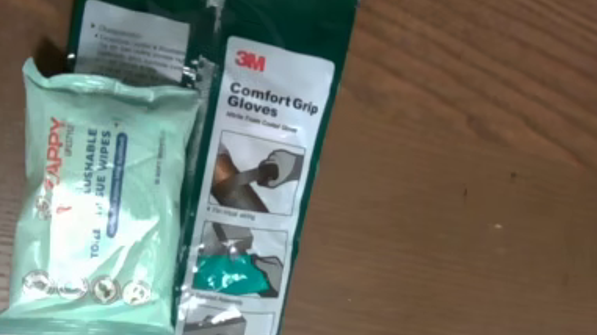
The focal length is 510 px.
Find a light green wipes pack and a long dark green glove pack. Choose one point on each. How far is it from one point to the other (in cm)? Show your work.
Light green wipes pack: at (108, 127), depth ≈ 22.4 cm
Long dark green glove pack: at (220, 21), depth ≈ 25.0 cm
Gap in the image plane ≈ 7.4 cm
Depth gap = 25.0 - 22.4 = 2.6 cm
Total distance = sqrt(gap in the image plane^2 + depth gap^2) = sqrt(7.4^2 + 2.6^2) = 7.8 cm
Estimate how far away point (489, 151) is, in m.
0.326
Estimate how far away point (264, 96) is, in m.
0.260
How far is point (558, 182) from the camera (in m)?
0.347
